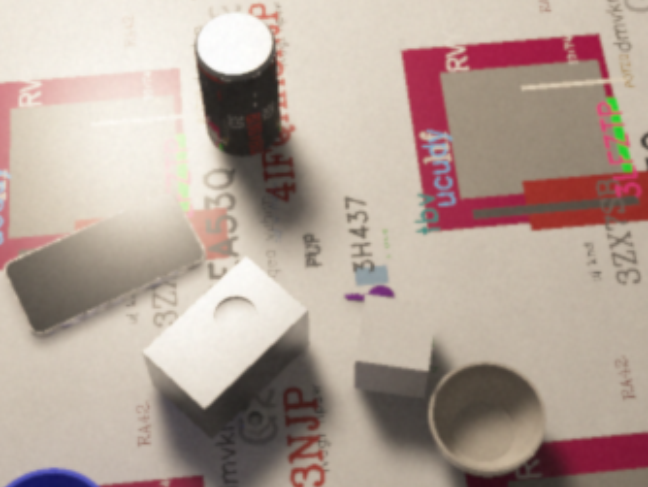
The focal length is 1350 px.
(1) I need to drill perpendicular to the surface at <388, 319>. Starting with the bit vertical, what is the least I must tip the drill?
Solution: approx. 0 degrees
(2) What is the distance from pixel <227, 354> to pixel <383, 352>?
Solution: approx. 117 mm
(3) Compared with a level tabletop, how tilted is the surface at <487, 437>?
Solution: approx. 0 degrees
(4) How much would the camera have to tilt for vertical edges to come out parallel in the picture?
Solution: approx. 62 degrees
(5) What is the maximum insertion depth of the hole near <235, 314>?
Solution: approx. 6 mm
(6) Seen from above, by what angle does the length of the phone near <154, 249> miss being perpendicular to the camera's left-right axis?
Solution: approx. 63 degrees
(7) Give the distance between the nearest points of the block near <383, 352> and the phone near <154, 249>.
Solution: approx. 143 mm
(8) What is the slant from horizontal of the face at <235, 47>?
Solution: approx. 0 degrees
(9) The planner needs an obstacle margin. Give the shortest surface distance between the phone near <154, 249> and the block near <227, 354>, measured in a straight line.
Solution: approx. 47 mm
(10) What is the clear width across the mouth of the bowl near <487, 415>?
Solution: approx. 83 mm
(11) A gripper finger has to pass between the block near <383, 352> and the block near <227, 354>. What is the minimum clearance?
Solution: approx. 40 mm
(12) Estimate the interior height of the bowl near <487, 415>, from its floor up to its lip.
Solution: approx. 36 mm
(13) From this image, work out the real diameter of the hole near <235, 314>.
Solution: approx. 33 mm
